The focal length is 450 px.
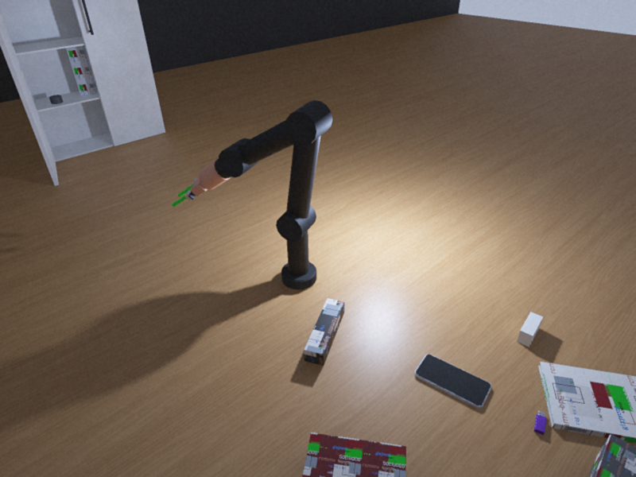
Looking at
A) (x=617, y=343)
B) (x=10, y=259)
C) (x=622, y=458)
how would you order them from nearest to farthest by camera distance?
(x=622, y=458) → (x=617, y=343) → (x=10, y=259)

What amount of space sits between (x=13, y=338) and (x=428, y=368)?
1.017m

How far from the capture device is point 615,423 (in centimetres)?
89.2

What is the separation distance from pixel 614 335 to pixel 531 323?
216mm

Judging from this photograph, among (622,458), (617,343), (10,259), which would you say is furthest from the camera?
(10,259)

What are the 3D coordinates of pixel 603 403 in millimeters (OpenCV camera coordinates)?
(590, 342, 929)

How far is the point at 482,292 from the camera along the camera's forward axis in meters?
1.237

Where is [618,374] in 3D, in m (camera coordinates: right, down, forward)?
(0.662, 0.300, 0.988)

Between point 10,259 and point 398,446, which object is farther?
point 10,259

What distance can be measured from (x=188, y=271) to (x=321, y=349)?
1.707ft

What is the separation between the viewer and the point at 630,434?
34.33 inches

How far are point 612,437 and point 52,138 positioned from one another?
2330mm

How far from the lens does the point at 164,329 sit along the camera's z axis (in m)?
1.139

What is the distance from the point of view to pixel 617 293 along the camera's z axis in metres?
1.227

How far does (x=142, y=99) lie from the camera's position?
6.919 feet

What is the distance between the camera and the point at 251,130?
7.416ft

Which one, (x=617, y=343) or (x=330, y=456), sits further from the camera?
(x=617, y=343)

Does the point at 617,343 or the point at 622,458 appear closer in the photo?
the point at 622,458

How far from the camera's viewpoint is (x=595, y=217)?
1.549 m

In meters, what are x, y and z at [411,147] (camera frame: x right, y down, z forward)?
(0.429, -0.418, 2.063)

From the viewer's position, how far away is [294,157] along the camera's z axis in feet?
3.441

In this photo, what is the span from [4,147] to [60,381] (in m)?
1.621

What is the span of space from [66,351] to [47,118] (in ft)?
4.607
